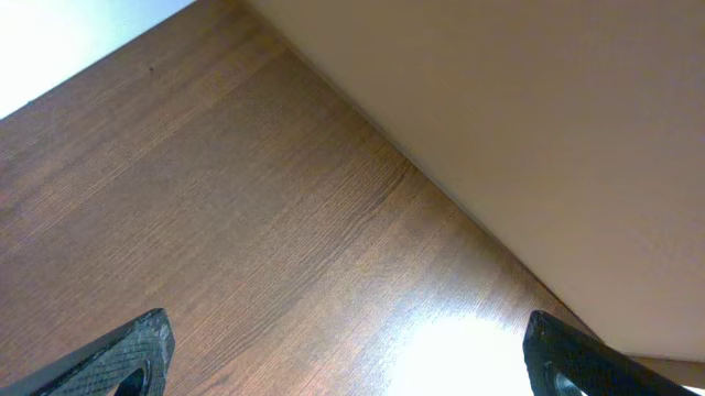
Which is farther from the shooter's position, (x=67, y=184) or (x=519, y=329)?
(x=519, y=329)

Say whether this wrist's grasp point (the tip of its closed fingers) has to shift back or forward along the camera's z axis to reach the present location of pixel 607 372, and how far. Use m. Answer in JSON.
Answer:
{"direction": "back", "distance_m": 0.029}

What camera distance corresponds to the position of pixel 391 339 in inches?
18.21

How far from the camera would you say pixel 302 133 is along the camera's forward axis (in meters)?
0.517

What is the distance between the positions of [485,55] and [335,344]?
0.368 metres

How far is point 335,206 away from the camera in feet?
1.627

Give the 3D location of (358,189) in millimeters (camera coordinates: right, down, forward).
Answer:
(13, -10, 509)

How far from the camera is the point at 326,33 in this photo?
0.473 meters

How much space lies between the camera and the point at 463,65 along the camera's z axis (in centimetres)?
36.0

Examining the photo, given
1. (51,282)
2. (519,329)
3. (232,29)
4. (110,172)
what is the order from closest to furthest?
(51,282)
(110,172)
(519,329)
(232,29)

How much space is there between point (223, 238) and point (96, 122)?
0.228m

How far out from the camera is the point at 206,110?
49.8 cm

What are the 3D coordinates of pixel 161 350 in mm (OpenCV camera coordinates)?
(-48, 39, 90)

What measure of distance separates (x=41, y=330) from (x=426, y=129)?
0.507 m

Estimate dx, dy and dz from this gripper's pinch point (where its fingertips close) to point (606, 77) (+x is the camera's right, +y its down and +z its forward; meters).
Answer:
(0.201, -0.128, 0.181)

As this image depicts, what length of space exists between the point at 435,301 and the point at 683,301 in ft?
0.864

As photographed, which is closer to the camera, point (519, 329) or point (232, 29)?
point (519, 329)

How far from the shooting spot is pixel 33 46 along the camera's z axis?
0.404m

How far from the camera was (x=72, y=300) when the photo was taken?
405 millimetres

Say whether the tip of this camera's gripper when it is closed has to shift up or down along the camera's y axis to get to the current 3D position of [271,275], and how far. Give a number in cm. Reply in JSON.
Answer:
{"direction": "down", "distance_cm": 6.6}

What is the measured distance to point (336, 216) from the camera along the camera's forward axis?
492mm

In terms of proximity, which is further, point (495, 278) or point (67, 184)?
point (495, 278)

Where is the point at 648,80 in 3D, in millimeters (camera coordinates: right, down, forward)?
(219, -85, 259)

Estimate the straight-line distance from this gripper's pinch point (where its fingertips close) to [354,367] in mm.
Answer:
392

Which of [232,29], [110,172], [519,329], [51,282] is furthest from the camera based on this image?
[232,29]

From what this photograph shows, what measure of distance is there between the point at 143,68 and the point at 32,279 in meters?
0.300

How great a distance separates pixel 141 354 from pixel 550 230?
0.462 meters
